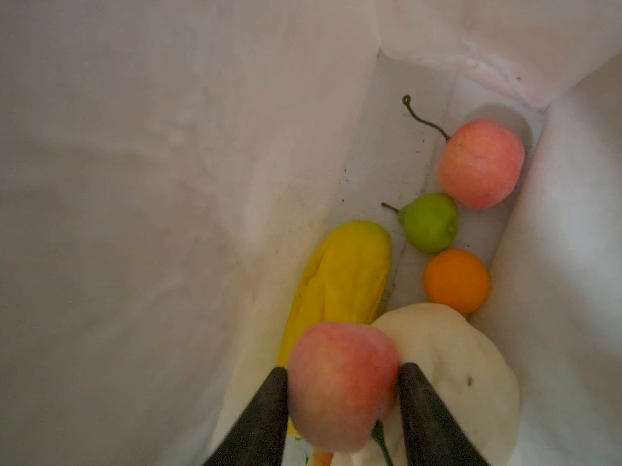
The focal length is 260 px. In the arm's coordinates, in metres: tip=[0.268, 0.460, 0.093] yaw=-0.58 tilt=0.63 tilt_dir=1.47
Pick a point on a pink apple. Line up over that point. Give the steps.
Pink apple: pixel (343, 399)
Spot straight below the gripper: (343, 379)
Error right in the picture ≈ 0.006 m
Error up in the picture ≈ 0.003 m
Picture right, in the arm's axes = (cos(yaw), sin(yaw)) = (cos(-0.58), sin(-0.58)) = (0.836, -0.548)
Picture up, in the arm's axes = (-sin(yaw), cos(yaw)) = (0.548, 0.836)
Move = error right · picture right + error up · picture up = 0.006 · (0.836, -0.548) + 0.003 · (0.548, 0.836) = (0.007, -0.001) m
Target = tip + move = (0.268, 0.460) + (0.007, -0.001) = (0.275, 0.459) m
Length of the move = √(0.007² + (-0.001)²) = 0.007 m
Already lined up (within 0.02 m)? 0.007 < 0.02, so yes
